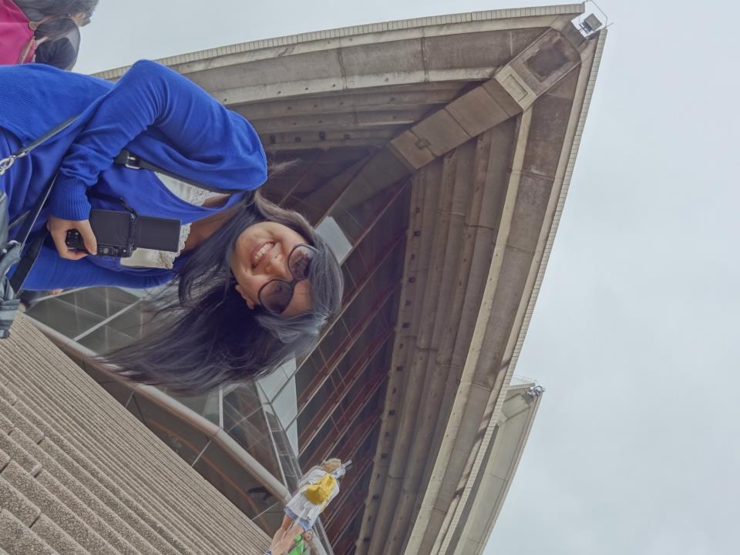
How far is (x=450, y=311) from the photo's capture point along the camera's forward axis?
1223 cm

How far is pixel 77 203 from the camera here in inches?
88.0

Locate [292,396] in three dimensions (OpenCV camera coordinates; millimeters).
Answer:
(-1596, 2453, 12023)

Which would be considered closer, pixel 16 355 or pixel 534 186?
pixel 16 355

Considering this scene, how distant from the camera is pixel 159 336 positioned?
3.07m

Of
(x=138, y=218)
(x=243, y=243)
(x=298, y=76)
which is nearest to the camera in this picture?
(x=138, y=218)

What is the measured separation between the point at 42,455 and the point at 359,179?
905 centimetres

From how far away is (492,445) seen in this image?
16672mm

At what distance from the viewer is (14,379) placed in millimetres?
5449

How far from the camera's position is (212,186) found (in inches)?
103

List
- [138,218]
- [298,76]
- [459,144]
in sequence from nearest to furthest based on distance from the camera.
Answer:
[138,218], [298,76], [459,144]

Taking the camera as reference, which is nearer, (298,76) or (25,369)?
(25,369)

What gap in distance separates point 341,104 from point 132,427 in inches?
237

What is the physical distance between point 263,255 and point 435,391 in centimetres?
1051

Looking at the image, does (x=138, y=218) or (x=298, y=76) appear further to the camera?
(x=298, y=76)

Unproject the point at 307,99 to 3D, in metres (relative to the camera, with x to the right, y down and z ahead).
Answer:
(-1.01, -2.89, 9.50)

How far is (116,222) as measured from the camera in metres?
2.37

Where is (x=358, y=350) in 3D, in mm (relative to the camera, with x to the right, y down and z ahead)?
(-260, 1696, 13586)

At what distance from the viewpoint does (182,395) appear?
3367mm

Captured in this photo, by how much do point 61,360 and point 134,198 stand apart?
24.8 ft

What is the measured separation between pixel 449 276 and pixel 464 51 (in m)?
4.60

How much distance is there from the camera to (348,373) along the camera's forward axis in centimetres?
1356

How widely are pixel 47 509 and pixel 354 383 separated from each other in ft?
36.7
